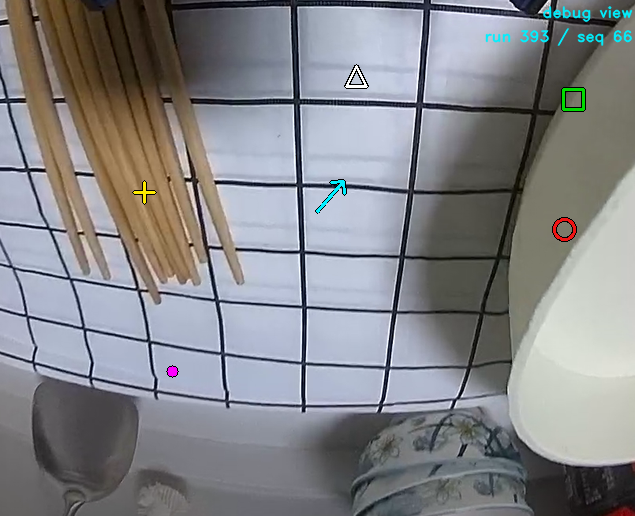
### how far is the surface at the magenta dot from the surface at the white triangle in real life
21.1 cm.

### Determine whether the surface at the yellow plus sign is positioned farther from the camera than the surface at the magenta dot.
Nope.

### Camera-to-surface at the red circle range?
12.3 cm.

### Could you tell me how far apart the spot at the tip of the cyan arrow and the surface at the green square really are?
9.9 cm.

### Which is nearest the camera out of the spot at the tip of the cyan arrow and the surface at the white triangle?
The surface at the white triangle.

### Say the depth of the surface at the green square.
14.1 cm.

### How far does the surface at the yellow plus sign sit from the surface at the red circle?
17.4 cm.

